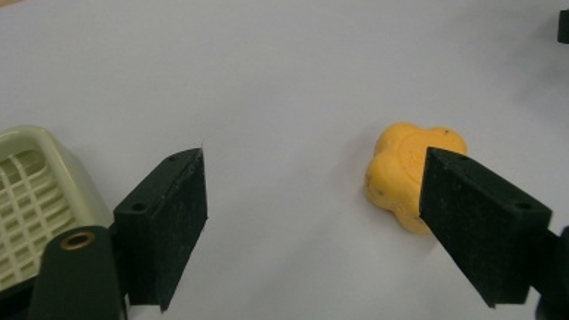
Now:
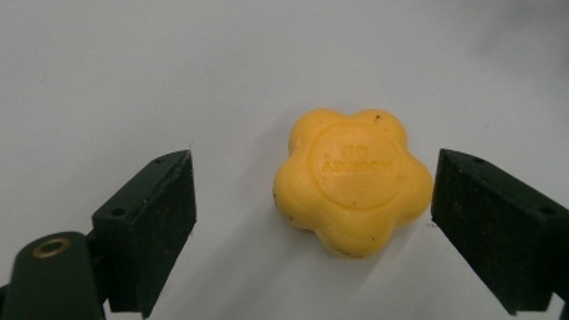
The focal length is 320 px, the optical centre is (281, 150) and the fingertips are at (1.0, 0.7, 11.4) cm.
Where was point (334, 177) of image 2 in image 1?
[416, 166]
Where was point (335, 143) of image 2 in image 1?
[417, 144]
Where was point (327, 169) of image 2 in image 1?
[411, 160]
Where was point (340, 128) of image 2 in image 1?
[420, 135]
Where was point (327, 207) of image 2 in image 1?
[411, 185]
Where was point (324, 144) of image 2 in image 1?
[408, 144]
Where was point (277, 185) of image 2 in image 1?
[373, 169]
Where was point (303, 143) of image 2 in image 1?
[393, 142]
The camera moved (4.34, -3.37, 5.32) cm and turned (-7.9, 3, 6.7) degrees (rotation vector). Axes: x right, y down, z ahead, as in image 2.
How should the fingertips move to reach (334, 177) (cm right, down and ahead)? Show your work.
Same point in image 1: (416, 166)
Lens distortion: small
Without the rotation = (416, 166) rotated by (7.9, -3, -6.7) degrees = (396, 107)
Shift in y = 107 - 177 = -70 px
Pixels from centre = 107 - 150 = -43 px
Depth = (focal length * move down - pixels from centre * move ahead) / shift = (320 * (-3.37) - (-43) * 5.32) / (-70) = (-1078.4 - (-228.76)) / (-70) = -849.64 / (-70) = 12.1 cm
Right of the camera = (x - centre x) * depth / focal length = (334 - 281) * 12.1 / 320 = 2.0 cm
Down from the camera = (y - centre y) * depth / focal length = (177 - 150) * 12.1 / 320 = 1.0 cm
Offset = (right, down, depth) - fingertips = (2.0, 1.0, 12.1) - (1.0, 0.7, 11.4) = (1.0, 0.3, 0.7) cm
Between the fingers? maybe
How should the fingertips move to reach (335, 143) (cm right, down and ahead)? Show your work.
Same point in image 1: (417, 144)
Lens distortion: small
Without the rotation = (417, 144) rotated by (7.9, -3, -6.7) degrees = (395, 85)
Shift in x = 395 - 335 = 60 px
Pixels from centre = 395 - 281 = 114 px
Depth = (focal length * move right - pixels from centre * move ahead) / shift = (320 * 4.34 - 114 * 5.32) / 60 = (1388.8 - 606.48) / 60 = 782.32 / 60 = 13.0 cm
Right of the camera = (x - centre x) * depth / focal length = (335 - 281) * 13.0 / 320 = 2.2 cm
Down from the camera = (y - centre y) * depth / focal length = (143 - 150) * 13.0 / 320 = -0.3 cm
Offset = (right, down, depth) - fingertips = (2.2, -0.3, 13.0) - (1.0, 0.7, 11.4) = (1.2, -1.0, 1.6) cm
Between the fingers? no
